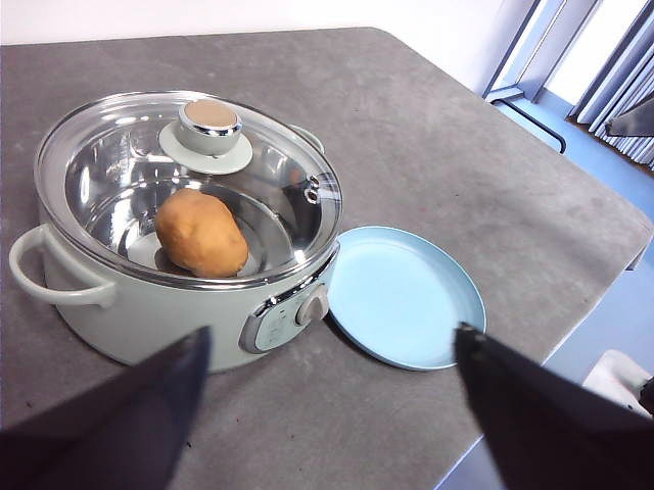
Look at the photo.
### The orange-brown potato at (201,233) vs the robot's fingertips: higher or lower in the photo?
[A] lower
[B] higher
[B] higher

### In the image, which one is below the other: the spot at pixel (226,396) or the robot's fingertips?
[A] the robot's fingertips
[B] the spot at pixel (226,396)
[B] the spot at pixel (226,396)

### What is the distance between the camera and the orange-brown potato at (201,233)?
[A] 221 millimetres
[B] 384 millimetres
[B] 384 millimetres

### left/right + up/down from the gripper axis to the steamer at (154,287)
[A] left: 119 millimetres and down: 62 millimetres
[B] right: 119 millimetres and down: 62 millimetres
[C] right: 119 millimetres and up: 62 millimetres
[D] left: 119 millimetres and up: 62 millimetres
[A] left: 119 millimetres and down: 62 millimetres

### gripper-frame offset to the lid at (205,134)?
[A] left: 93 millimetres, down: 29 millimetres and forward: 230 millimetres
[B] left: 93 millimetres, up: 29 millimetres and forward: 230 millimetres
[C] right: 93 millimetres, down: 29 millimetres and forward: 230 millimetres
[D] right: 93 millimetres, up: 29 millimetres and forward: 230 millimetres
[B] left: 93 millimetres, up: 29 millimetres and forward: 230 millimetres

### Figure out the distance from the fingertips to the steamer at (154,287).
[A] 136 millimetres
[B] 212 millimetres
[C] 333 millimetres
[B] 212 millimetres

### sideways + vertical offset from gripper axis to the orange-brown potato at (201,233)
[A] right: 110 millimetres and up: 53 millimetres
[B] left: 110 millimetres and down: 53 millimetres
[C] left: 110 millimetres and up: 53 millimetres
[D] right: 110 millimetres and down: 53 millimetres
[B] left: 110 millimetres and down: 53 millimetres

